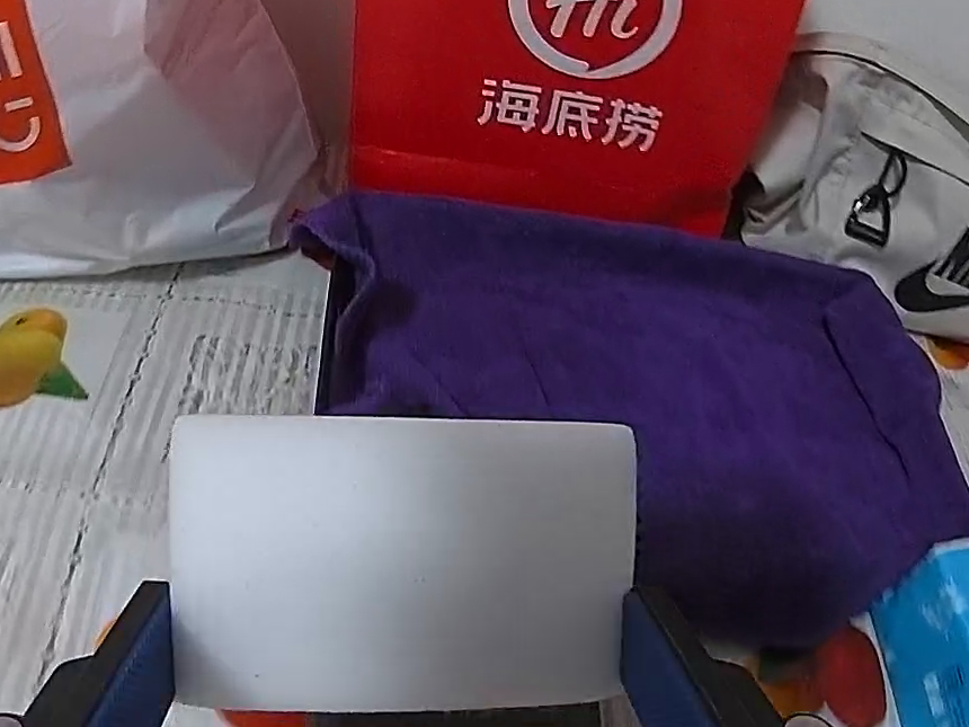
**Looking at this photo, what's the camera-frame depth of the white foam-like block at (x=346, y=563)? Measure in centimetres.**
10.4 centimetres, roughly.

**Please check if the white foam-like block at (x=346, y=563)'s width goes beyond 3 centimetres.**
yes

